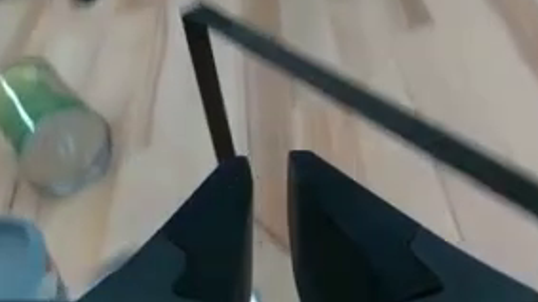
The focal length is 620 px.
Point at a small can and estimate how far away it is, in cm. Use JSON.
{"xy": [46, 122], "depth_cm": 42.9}
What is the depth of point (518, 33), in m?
0.499
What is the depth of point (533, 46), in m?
0.479
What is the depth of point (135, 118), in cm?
50.8
